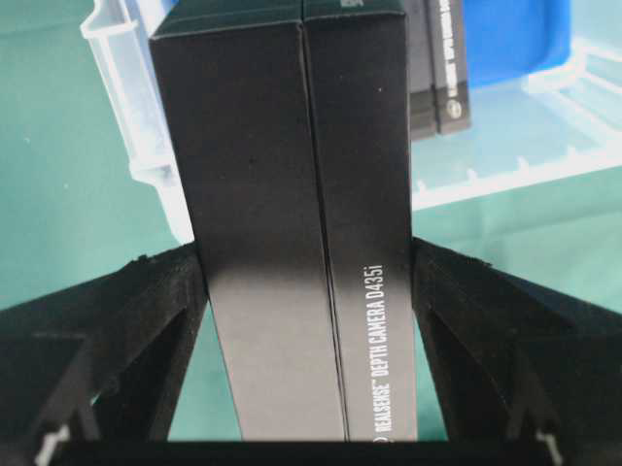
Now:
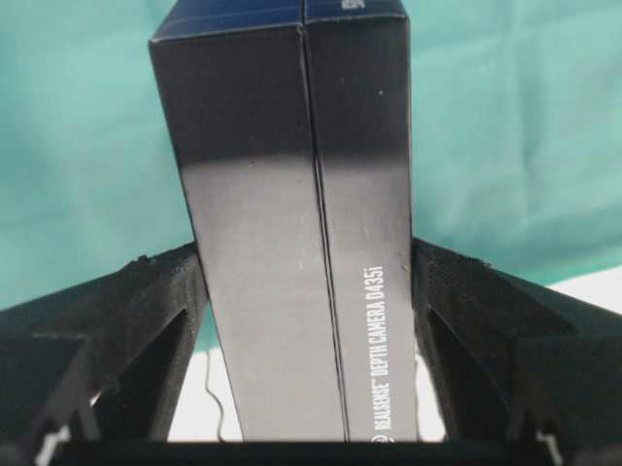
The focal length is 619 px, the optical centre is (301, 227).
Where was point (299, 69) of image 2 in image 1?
moved
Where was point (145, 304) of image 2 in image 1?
on the gripper
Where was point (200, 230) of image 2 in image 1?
moved
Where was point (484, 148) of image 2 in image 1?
hidden
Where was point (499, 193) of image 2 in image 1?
hidden
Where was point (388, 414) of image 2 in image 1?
moved
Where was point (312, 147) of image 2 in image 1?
moved
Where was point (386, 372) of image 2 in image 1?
moved
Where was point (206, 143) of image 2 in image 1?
moved
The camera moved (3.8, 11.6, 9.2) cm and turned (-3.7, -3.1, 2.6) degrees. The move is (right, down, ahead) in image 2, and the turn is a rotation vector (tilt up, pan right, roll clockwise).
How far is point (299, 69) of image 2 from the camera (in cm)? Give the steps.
Same point in image 1: it moved, so can't triangulate
Depth ≈ 12.0 cm
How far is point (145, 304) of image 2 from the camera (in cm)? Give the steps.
Same point in image 1: it moves with the camera, so can't triangulate
Depth ≈ 11.3 cm
